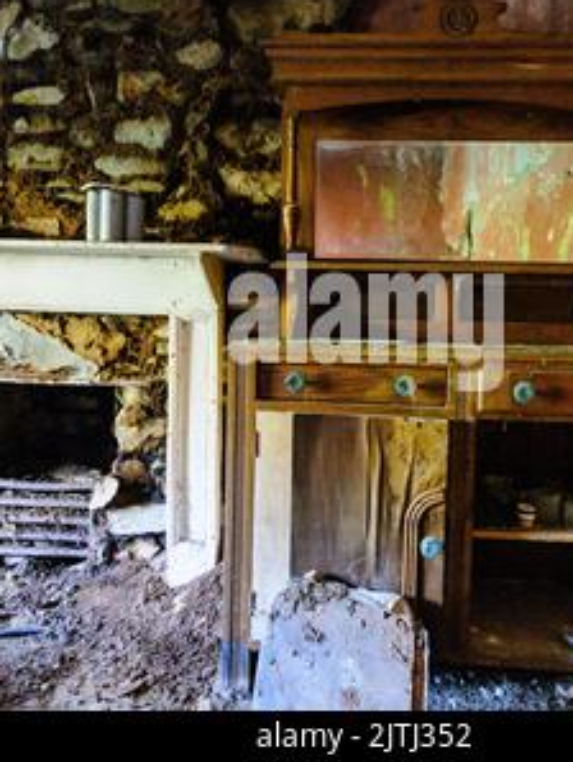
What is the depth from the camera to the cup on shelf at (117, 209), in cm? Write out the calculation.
Opposite edges: (84, 212), (145, 212)
Physical span parallel to the image plane ≈ 17.4 cm
Apparent span = 145 − 84 = 61 px
Focal length ≈ 580 px
Depth = focal length × physical span ÷ apparent span = 580 × 17.4 ÷ 61 = 165.4 cm
